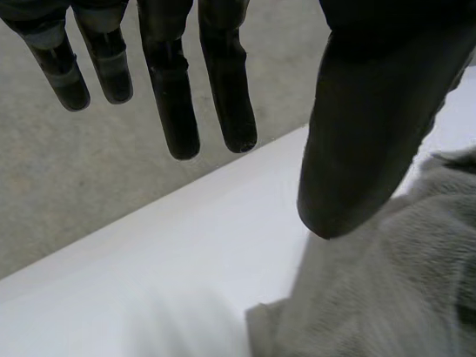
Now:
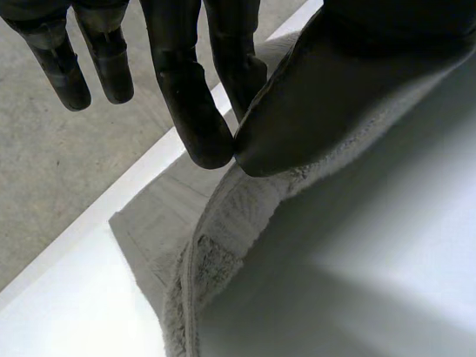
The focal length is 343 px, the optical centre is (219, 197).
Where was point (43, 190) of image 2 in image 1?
[60, 204]
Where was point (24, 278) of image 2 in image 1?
[13, 283]
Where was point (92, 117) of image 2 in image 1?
[126, 150]
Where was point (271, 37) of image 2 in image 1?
hidden
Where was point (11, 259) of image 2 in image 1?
[8, 259]
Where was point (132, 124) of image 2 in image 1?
[161, 166]
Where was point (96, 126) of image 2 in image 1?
[127, 159]
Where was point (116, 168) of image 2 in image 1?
[132, 202]
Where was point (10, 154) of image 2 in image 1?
[40, 163]
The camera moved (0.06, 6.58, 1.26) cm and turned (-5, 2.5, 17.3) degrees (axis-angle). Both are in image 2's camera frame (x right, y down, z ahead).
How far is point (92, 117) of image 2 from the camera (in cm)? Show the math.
In image 1: (126, 150)
Lens distortion: small
Corrected for the turn = (126, 150) rotated by (5, -2.5, -17.3) degrees = (94, 152)
Parallax in y = 152 − 117 = 35 px
Pixels from centre = 152 − 197 = -45 px
Depth = (focal length × move down − pixels from centre × move ahead) / parallax = (343 × 6.58 − (-45) × 1.26) / 35 = (2256.94 − (-56.7)) / 35 = 2313.64 / 35 = 66.1 cm
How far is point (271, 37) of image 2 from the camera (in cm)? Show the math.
In image 1: hidden, so can't triangulate
Depth ≈ 80.1 cm
